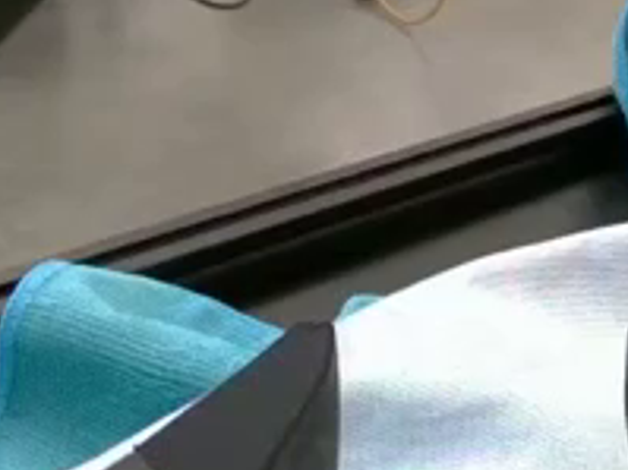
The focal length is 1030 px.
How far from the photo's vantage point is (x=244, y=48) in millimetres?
2394

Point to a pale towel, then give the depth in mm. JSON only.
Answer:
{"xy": [528, 395], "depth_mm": 209}

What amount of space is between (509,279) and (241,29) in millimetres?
2311

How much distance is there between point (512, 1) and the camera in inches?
105.90

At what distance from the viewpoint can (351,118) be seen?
2143mm

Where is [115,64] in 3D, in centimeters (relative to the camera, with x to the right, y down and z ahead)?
(-43.8, -38.2, 230.7)

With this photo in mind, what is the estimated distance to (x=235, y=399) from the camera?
0.09 meters

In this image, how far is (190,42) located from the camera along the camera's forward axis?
2415 mm

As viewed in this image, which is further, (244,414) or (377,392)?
(377,392)

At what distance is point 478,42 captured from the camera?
2.48 m

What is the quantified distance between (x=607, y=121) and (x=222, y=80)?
6.284 feet

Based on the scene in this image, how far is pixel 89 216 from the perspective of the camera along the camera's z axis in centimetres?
183.2

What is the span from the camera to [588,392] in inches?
8.45

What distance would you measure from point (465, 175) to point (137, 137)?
1.73 meters

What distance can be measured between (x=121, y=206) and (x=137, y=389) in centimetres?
162.3

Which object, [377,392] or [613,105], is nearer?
[377,392]

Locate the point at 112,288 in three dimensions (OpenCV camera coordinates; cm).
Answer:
(-5.2, 1.4, 27.5)
